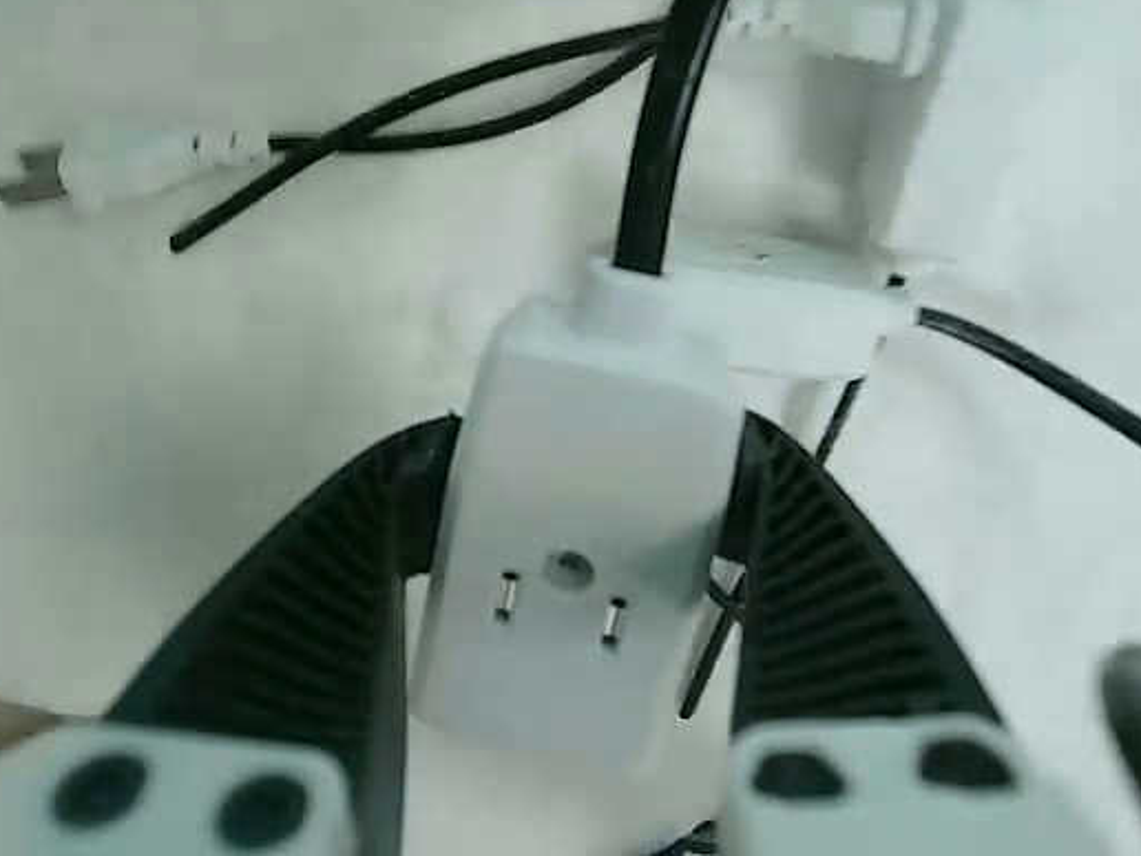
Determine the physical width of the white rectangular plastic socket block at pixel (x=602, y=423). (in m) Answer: 0.033
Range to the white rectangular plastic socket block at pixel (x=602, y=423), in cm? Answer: 12.1
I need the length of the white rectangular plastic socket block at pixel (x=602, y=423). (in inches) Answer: 2.5
